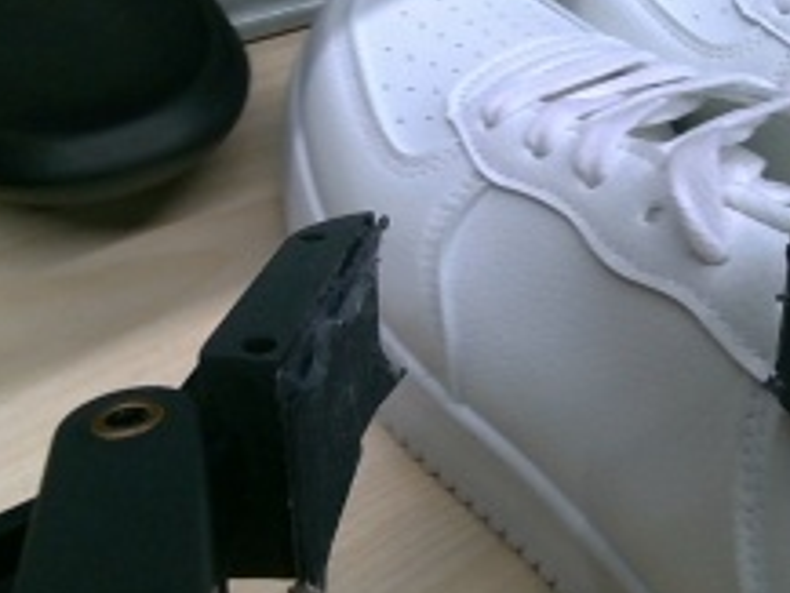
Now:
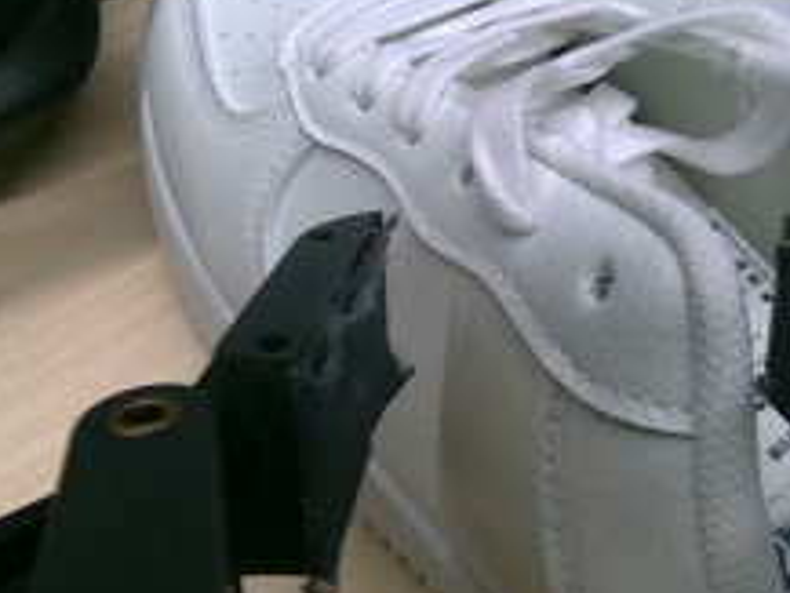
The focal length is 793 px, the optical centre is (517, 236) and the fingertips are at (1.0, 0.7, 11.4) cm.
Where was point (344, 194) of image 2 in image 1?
[519, 229]
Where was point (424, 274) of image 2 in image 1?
[605, 296]
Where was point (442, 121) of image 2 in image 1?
[620, 169]
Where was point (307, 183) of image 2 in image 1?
[481, 219]
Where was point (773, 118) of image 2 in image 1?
out of view
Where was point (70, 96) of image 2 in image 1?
[226, 134]
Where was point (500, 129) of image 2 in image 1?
[700, 175]
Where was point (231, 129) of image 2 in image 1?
[401, 170]
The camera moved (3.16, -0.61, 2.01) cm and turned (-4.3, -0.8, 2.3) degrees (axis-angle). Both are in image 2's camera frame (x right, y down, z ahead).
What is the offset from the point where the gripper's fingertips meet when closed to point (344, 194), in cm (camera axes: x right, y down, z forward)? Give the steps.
Match in image 1: (519, 229)
Lens distortion: small
Without the rotation = (519, 229) rotated by (4.3, 0.8, -2.3) degrees = (529, 169)
Disparity in x = 529 - 344 = 185 px
Pixels from centre = 529 - 517 = 12 px
Depth = (focal length · move right - pixels from centre · move ahead) / disparity = (793 · 3.16 - 12 · 2.01) / 185 = (2505.88 - 24.12) / 185 = 2481.76 / 185 = 13.4 cm
Right of the camera = (x - centre x) · depth / focal length = (344 - 517) · 13.4 / 793 = -2.9 cm
Down from the camera = (y - centre y) · depth / focal length = (194 - 236) · 13.4 / 793 = -0.7 cm
From the fingertips = (right, down, depth) - fingertips = (-2.9, -0.7, 13.4) - (1.0, 0.7, 11.4) = (-3.9, -1.4, 2.0) cm
If I closed now, would that point be between the fingertips? no
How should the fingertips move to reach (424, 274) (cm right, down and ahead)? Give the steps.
Match in image 1: (605, 296)
Lens distortion: small
Without the rotation = (605, 296) rotated by (4.3, 0.8, -2.3) degrees = (617, 233)
Disparity in x = 617 - 424 = 193 px
Pixels from centre = 617 - 517 = 100 px
Depth = (focal length · move right - pixels from centre · move ahead) / disparity = (793 · 3.16 - 100 · 2.01) / 193 = (2505.88 - 201) / 193 = 2304.88 / 193 = 11.9 cm
Right of the camera = (x - centre x) · depth / focal length = (424 - 517) · 11.9 / 793 = -1.4 cm
Down from the camera = (y - centre y) · depth / focal length = (274 - 236) · 11.9 / 793 = 0.6 cm
From the fingertips = (right, down, depth) - fingertips = (-1.4, 0.6, 11.9) - (1.0, 0.7, 11.4) = (-2.4, -0.1, 0.5) cm
If I closed now, would that point be between the fingertips? maybe
